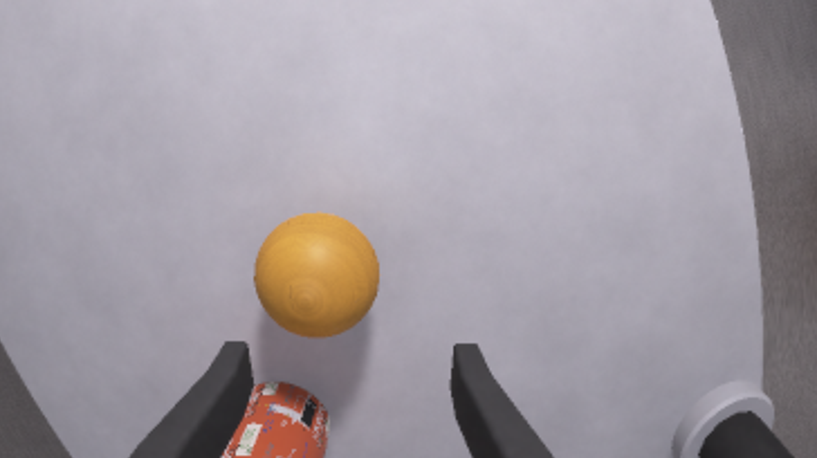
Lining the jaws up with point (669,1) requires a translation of 181 millimeters to the right and 139 millimeters up.
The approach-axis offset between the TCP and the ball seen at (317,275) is 70 millimeters.
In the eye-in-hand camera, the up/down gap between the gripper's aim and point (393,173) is 30 millimeters up.
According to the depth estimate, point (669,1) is 251 millimeters from the camera.
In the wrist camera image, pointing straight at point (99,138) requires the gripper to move up.
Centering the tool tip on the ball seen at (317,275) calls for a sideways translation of 19 millimeters to the left.
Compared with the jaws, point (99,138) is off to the left.
